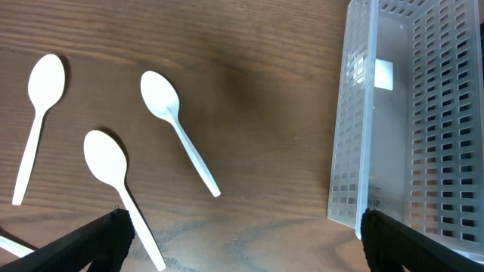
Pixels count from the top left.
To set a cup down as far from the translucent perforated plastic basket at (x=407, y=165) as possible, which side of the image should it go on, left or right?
left
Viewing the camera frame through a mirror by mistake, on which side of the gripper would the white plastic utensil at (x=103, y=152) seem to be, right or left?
right
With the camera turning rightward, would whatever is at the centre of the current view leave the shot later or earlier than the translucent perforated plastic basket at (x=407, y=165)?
earlier
